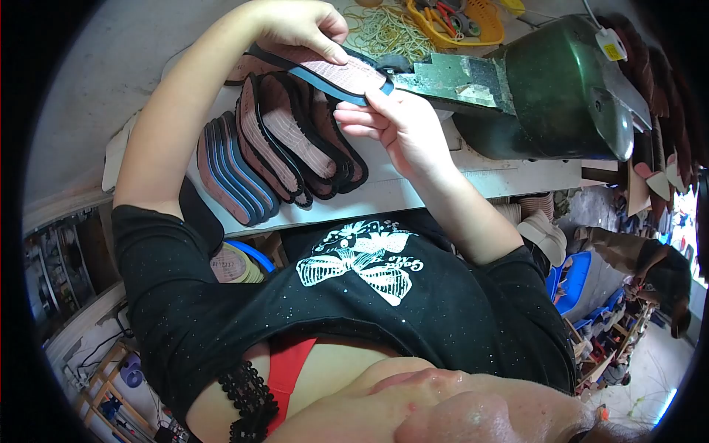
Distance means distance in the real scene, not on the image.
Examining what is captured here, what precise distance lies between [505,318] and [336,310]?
16.0 centimetres

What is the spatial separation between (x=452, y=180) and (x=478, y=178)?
0.26 meters

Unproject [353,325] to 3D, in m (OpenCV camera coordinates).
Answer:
(-0.012, 0.082, 0.178)

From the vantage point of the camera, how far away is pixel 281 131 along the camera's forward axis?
304 millimetres

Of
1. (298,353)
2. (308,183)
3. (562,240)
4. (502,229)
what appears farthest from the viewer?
(562,240)

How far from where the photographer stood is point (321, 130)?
34.3cm

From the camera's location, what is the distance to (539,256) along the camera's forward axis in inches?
29.55

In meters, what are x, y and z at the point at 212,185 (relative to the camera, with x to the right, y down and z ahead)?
(-0.300, -0.082, 0.356)

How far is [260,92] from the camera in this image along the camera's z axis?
0.29 m

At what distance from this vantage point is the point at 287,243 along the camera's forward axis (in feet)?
1.69

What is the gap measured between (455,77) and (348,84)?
13.2cm

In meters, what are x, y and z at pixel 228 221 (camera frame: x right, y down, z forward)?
(-0.290, -0.014, 0.403)

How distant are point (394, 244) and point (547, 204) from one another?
3.047 ft

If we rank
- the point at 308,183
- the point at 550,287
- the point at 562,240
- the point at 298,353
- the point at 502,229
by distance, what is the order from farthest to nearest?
the point at 550,287 > the point at 562,240 > the point at 308,183 > the point at 502,229 > the point at 298,353

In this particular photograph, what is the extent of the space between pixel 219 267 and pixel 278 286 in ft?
0.97

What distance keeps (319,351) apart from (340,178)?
25.4 centimetres

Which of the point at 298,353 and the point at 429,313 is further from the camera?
the point at 429,313

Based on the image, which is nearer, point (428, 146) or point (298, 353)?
point (298, 353)

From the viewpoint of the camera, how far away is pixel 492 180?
0.44 meters

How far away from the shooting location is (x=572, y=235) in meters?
1.20

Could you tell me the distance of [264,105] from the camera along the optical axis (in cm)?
28.6

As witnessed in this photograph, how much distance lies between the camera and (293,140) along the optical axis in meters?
0.31

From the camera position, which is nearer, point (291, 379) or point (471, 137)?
point (291, 379)
